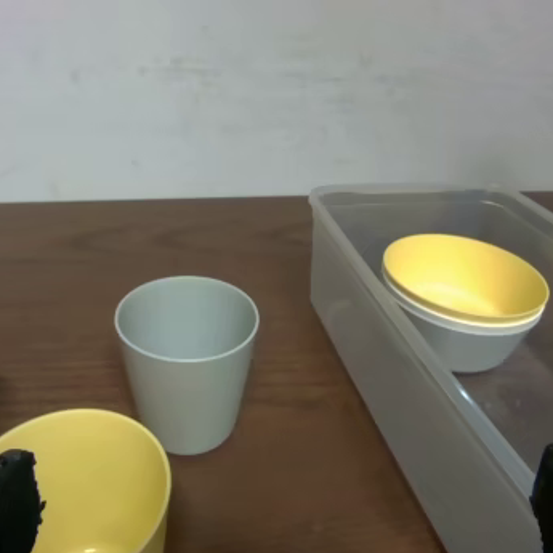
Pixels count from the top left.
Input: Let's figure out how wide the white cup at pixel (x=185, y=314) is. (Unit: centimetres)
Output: about 6.6 cm
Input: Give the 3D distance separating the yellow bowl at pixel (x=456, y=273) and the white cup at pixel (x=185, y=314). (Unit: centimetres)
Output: about 22.8 cm
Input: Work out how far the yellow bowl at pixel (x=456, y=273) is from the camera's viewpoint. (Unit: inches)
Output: about 16.6 in
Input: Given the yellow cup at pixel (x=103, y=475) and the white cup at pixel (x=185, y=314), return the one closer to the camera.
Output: the yellow cup
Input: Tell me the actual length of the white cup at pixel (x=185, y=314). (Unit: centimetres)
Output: about 10.1 cm
